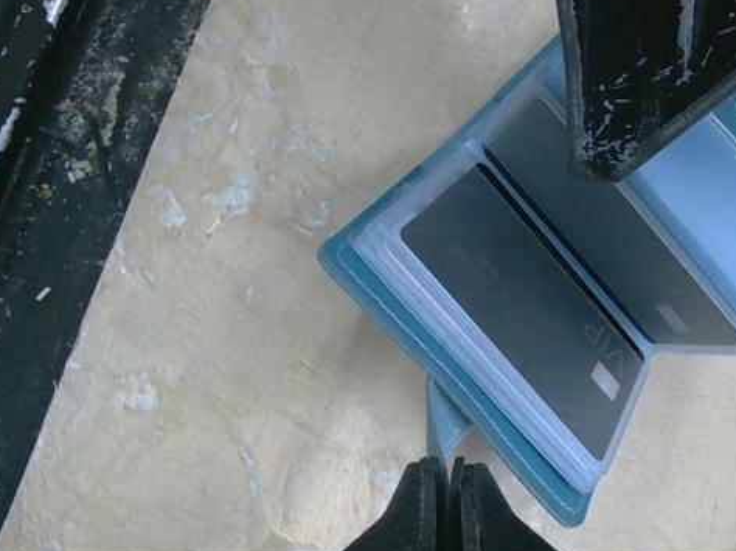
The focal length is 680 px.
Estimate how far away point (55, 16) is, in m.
0.197
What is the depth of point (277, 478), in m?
0.215
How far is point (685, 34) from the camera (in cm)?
11.9
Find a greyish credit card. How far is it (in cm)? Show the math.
Location: (483, 252)
Edges: (437, 197), (623, 409)
Apparent size = sqrt((623 - 437)^2 + (409 - 197)^2) = 282 px
Real size: about 8.4 cm
Depth = focal length * real size / apparent size = 680 * 8.4 / 282 = 20.3 cm
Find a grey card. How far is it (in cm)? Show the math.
Location: (634, 264)
Edges: (509, 121), (703, 345)
Apparent size = sqrt((703 - 509)^2 + (345 - 121)^2) = 296 px
Real size: about 8.7 cm
Depth = focal length * real size / apparent size = 680 * 8.7 / 296 = 20.0 cm
